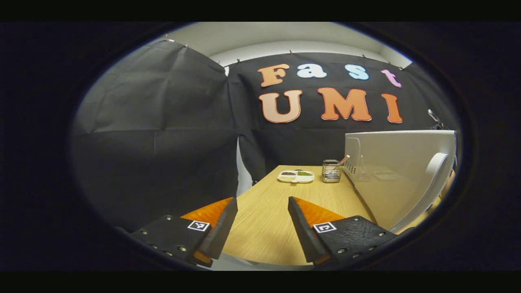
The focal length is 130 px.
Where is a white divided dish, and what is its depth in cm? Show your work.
Location: (296, 176)
Edges: (277, 176), (314, 176)
Size in the image = 314 − 277 = 37 px
Actual size ≈ 17.8 cm
Distance = focal length × actual size / size in the image = 130 × 17.8 / 37 = 62.5 cm
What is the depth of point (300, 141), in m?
0.909
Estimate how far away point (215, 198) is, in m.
0.847
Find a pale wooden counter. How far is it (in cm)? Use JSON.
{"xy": [268, 219], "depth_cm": 28.6}
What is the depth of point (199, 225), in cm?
7.0
